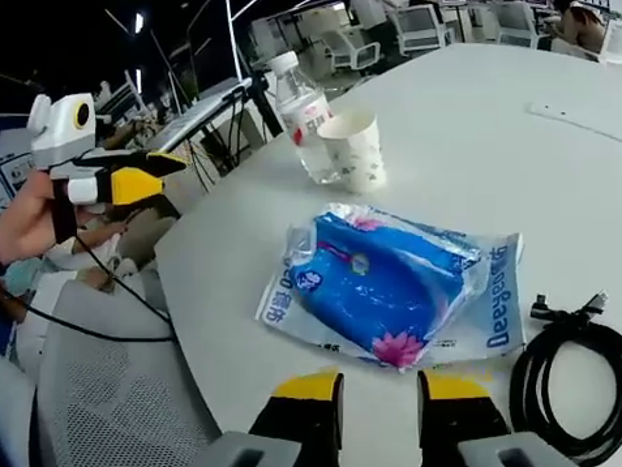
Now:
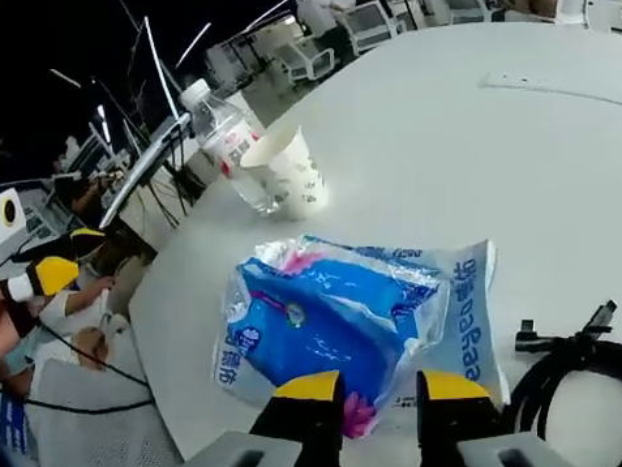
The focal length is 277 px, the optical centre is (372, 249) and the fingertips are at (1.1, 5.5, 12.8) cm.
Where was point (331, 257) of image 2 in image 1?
[392, 225]
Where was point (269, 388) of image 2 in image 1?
[318, 329]
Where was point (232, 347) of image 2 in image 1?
[286, 289]
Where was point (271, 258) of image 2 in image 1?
[342, 216]
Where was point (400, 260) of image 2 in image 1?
[450, 237]
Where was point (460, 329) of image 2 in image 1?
[493, 292]
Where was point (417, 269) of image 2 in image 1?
[464, 246]
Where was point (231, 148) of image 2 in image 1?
[309, 118]
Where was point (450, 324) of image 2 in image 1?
[488, 286]
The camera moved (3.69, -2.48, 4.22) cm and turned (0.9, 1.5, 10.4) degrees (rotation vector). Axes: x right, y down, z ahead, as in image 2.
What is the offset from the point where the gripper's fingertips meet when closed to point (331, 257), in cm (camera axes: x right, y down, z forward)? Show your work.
Same point in image 1: (392, 225)
Lens distortion: small
Without the rotation = (392, 225) rotated by (-0.9, -1.5, -10.4) degrees = (380, 227)
Shift in x = 380 - 331 = 49 px
Pixels from centre = 380 - 372 = 8 px
Depth = (focal length × move right - pixels from centre × move ahead) / shift = (277 × 3.69 - 8 × 4.22) / 49 = (1022.13 - 33.76) / 49 = 988.37 / 49 = 20.2 cm
Right of the camera = (x - centre x) × depth / focal length = (331 - 372) × 20.2 / 277 = -3.0 cm
Down from the camera = (y - centre y) × depth / focal length = (257 - 249) × 20.2 / 277 = 0.6 cm
From the fingertips = (right, down, depth) - fingertips = (-3.0, 0.6, 20.2) - (1.1, 5.5, 12.8) = (-4.1, -4.9, 7.4) cm
Between the fingers? no
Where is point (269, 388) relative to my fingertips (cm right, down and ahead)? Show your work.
Same point in image 1: (318, 329)
Lens distortion: too large to triangulate
Depth ≈ 16.3 cm
Right of the camera ≈ -7.1 cm
Down from the camera ≈ 9.5 cm
From the fingertips = (right, down, depth) - fingertips = (-7.1, 9.5, 16.3) - (1.1, 5.5, 12.8) = (-8.2, 4.0, 3.5) cm
Between the fingers? no
